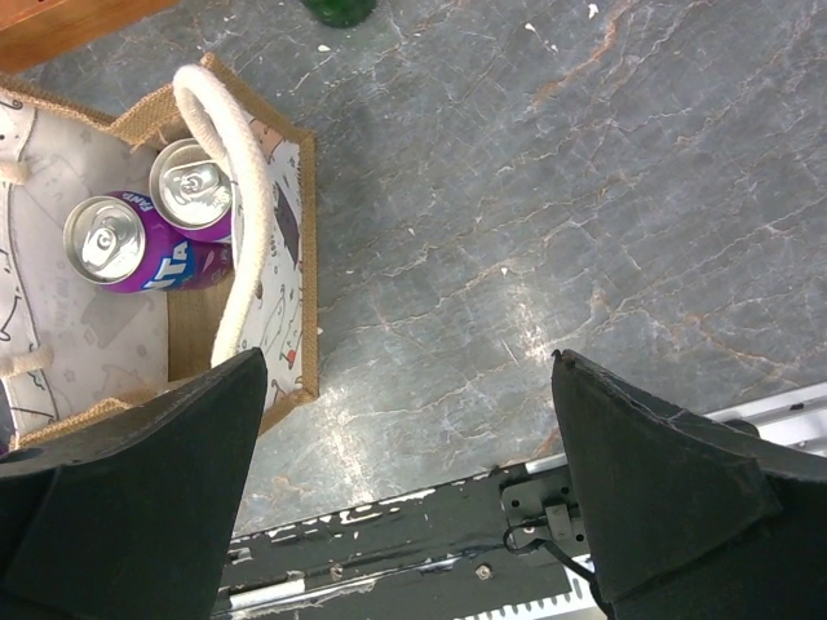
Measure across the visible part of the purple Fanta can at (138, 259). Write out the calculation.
Actual span: about 5.3 cm
Endpoints: (119, 292), (163, 219)
Span in pixels = sqrt((163 - 119)^2 + (292 - 219)^2) = 85 px
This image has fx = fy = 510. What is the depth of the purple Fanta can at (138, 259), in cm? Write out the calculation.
Distance = focal length * actual span / span in pixels = 510 * 5.3 / 85 = 31.8 cm
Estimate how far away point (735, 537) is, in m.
0.066
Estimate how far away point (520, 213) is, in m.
0.391
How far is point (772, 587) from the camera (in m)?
0.063
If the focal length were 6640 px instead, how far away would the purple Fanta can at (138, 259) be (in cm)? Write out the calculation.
Distance = focal length * actual span / span in pixels = 6640 * 5.3 / 85 = 414.0 cm
